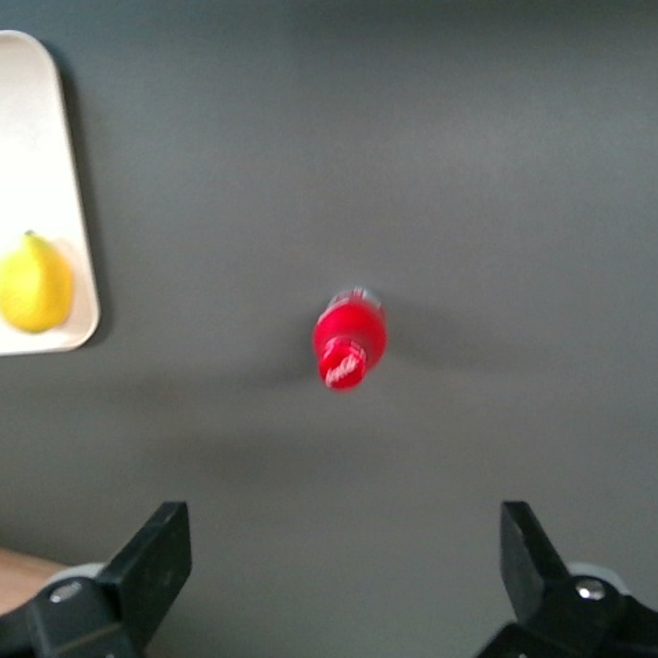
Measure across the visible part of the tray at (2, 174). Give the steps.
Actual span ~ 26.6 cm
Edge pixels: (13, 32), (13, 352)
Apparent span = 352 - 32 = 320 px
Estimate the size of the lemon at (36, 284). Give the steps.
Actual span ~ 6.5 cm
Edge pixels: (5, 319), (62, 258)
Apparent span = sqrt((62 - 5)**2 + (319 - 258)**2) = 83 px
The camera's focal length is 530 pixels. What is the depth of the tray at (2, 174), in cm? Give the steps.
Depth = focal length * actual span / apparent span = 530 * 26.6 / 320 = 44.1 cm
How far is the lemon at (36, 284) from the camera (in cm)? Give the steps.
Depth = focal length * actual span / apparent span = 530 * 6.5 / 83 = 41.5 cm
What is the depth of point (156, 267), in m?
0.456
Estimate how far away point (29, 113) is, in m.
0.432
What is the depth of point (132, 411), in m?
0.478
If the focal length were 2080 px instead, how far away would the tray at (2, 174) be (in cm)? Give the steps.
Depth = focal length * actual span / apparent span = 2080 * 26.6 / 320 = 172.9 cm
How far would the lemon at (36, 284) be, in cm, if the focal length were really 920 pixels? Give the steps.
Depth = focal length * actual span / apparent span = 920 * 6.5 / 83 = 72.0 cm
